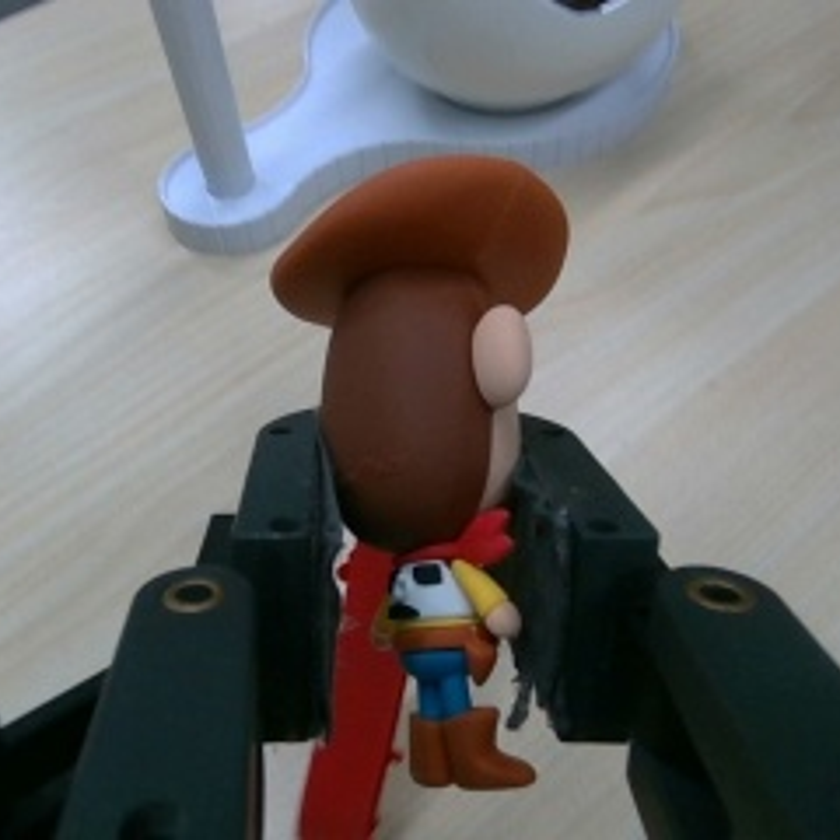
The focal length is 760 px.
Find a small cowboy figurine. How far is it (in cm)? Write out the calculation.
Position in the image: (446, 621)
Edge pixels: (437, 549), (470, 788)
Apparent span = √((470 − 437)² + (788 − 549)²) = 241 px
True span ≈ 2.7 cm
Depth = focal length × true span ÷ apparent span = 760 × 2.7 ÷ 241 = 8.5 cm
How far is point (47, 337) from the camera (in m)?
0.29
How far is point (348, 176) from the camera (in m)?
0.32
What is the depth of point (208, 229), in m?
0.30
